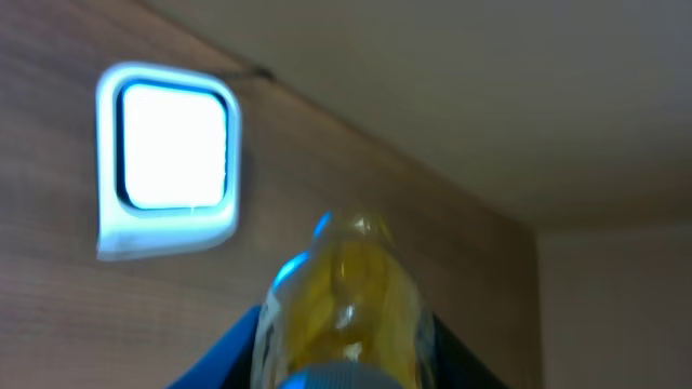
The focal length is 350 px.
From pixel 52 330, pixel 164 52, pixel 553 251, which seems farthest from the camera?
pixel 553 251

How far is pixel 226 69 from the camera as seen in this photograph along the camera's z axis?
361mm

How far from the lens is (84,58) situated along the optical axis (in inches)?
11.09

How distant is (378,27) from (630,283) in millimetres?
669

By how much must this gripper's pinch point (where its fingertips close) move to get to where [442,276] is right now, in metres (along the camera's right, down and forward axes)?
(0.150, 0.088, 0.429)

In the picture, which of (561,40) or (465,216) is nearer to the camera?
(561,40)

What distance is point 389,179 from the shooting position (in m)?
0.488

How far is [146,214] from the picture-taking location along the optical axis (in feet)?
0.759

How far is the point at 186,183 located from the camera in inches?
9.69

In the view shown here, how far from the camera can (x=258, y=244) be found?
34.7 centimetres

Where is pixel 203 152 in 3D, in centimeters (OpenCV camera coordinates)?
(-10.0, -2.9, 25.1)

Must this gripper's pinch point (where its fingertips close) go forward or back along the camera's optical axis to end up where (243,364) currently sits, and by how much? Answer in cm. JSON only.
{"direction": "back", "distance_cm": 2.5}

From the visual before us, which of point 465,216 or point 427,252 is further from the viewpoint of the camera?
point 465,216

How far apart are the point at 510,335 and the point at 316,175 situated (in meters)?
0.475

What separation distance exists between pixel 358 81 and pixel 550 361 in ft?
2.180

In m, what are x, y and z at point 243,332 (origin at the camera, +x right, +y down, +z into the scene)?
(-0.021, 0.030, 0.075)

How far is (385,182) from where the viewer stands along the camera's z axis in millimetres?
482

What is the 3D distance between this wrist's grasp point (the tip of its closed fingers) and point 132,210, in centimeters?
19.1

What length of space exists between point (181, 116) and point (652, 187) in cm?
60.7

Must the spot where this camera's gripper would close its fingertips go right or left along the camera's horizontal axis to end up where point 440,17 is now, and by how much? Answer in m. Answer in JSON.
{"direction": "right", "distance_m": 0.080}

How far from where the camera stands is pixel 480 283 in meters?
0.584

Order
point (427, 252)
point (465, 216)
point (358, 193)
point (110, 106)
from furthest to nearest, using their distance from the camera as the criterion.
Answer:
point (465, 216) > point (427, 252) > point (358, 193) > point (110, 106)

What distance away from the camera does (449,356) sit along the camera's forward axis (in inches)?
2.60

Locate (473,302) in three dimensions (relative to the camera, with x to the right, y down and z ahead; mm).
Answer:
(209, 174, 560)

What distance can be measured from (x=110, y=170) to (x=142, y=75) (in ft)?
0.207

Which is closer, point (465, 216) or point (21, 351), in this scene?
point (21, 351)

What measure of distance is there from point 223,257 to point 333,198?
0.486 feet
